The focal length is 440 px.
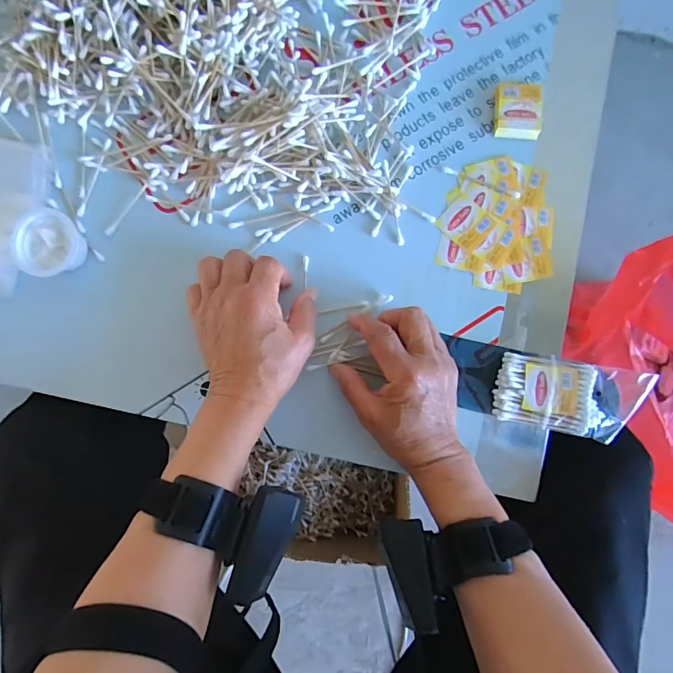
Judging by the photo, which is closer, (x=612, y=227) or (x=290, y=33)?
(x=290, y=33)

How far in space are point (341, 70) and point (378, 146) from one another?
76 millimetres

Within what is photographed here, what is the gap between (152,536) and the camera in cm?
26.0

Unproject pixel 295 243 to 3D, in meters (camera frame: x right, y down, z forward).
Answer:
(-0.037, -0.082, 0.387)

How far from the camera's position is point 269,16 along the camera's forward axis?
37.0 centimetres

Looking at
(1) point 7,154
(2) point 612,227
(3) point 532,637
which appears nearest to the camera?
(3) point 532,637

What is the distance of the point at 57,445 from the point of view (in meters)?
0.347

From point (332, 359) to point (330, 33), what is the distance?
300 mm

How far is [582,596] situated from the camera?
33.0cm

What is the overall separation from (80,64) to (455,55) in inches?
13.18

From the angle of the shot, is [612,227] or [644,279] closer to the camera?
[644,279]

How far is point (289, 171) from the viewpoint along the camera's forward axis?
1.235 feet

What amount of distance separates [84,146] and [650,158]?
1.101 m

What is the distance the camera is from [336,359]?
0.377 metres

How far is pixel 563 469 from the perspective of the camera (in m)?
0.367

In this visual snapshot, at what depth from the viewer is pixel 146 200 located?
383 mm

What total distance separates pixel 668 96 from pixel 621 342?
2.324 ft

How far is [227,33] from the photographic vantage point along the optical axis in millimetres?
364

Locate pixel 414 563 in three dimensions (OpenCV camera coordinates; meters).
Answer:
(0.054, 0.159, 0.305)

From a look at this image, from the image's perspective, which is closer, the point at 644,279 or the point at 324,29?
the point at 324,29

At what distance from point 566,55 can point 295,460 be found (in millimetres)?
648

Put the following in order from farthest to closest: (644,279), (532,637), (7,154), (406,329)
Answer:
1. (644,279)
2. (7,154)
3. (406,329)
4. (532,637)

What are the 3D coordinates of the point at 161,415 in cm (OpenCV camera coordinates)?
(-14.9, 6.7, 37.2)
